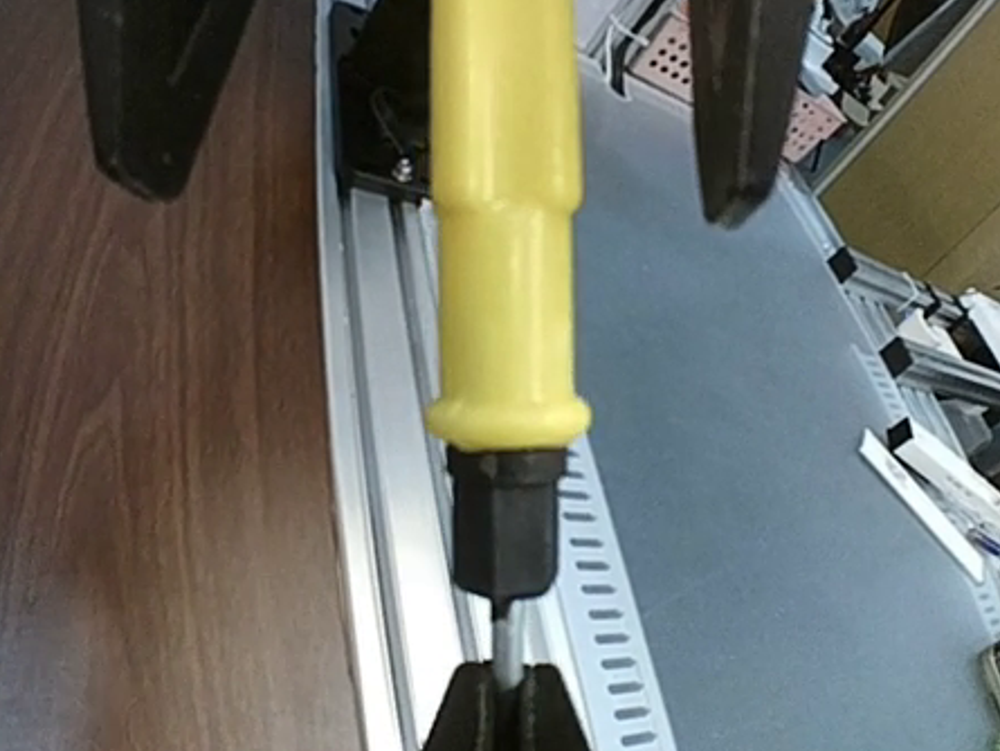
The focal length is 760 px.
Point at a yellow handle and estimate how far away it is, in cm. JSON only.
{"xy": [506, 61], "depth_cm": 7.8}
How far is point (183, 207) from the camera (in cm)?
32.1
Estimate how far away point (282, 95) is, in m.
0.415
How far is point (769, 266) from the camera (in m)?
0.601
